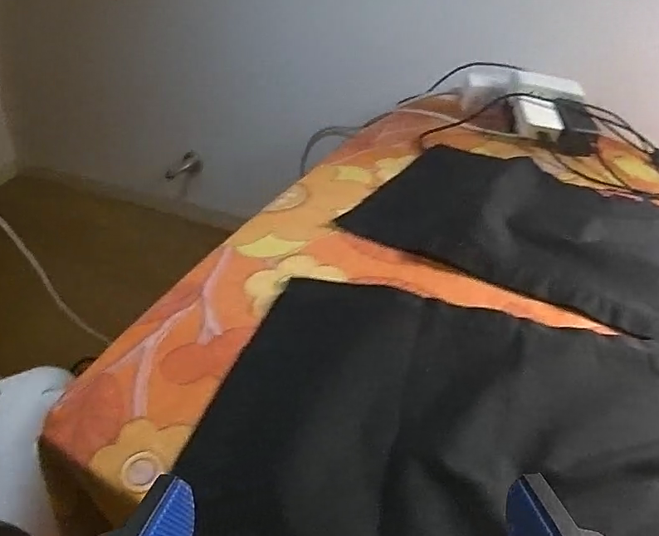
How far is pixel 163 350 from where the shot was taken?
0.280 metres

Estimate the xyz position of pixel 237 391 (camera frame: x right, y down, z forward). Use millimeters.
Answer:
(-47, 61, 250)

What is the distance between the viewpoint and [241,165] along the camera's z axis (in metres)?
0.907

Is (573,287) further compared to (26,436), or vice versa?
(26,436)

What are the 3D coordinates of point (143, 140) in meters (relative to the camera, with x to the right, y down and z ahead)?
(-0.379, -0.270, 0.983)

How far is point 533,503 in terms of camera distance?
87 mm

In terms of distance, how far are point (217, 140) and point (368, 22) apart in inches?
14.40

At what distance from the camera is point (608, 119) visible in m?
0.570

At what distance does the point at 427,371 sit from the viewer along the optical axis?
25.3cm

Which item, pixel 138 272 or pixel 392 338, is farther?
pixel 138 272

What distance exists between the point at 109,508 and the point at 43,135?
1.184 metres

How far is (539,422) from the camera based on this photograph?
0.726ft

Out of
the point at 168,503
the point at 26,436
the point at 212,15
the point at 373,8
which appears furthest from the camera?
the point at 212,15

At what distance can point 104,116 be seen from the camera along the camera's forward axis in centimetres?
99.6

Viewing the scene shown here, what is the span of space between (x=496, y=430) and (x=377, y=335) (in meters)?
0.086

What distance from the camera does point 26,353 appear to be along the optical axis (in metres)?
0.735

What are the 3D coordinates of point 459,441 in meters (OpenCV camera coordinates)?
(0.058, 0.077, 0.215)

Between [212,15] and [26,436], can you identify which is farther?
[212,15]

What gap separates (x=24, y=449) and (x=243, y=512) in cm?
27.0

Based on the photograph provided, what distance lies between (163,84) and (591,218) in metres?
0.784

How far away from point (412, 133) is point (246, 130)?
0.400 meters

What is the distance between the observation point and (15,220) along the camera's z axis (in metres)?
1.078

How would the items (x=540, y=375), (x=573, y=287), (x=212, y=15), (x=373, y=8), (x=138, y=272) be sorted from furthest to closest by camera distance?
(x=138, y=272) → (x=212, y=15) → (x=373, y=8) → (x=573, y=287) → (x=540, y=375)
